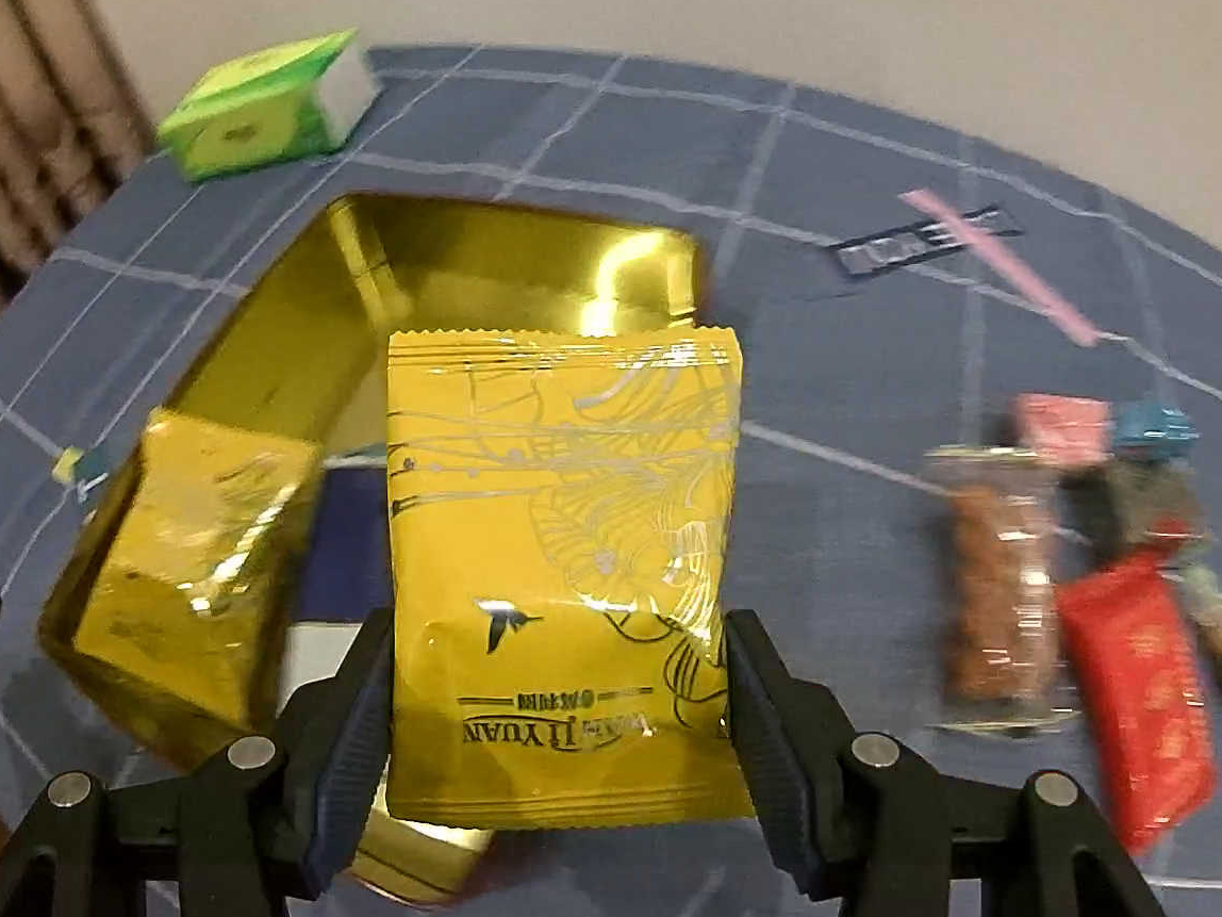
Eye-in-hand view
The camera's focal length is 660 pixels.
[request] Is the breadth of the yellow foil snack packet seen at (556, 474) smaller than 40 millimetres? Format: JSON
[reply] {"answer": false}
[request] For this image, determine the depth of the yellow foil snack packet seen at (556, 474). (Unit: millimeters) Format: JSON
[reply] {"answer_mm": 114}
